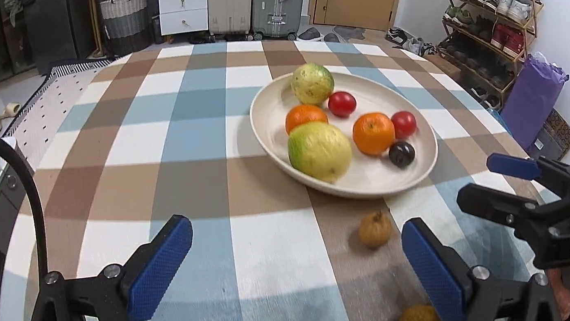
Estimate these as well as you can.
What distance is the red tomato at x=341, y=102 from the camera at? Somewhere near 272 mm.
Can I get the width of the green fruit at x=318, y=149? Close to 51 mm.
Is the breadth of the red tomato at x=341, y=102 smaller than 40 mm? yes
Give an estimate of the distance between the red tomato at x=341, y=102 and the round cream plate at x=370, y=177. Approximately 92 mm.
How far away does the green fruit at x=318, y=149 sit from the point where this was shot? Roughly 183 mm.
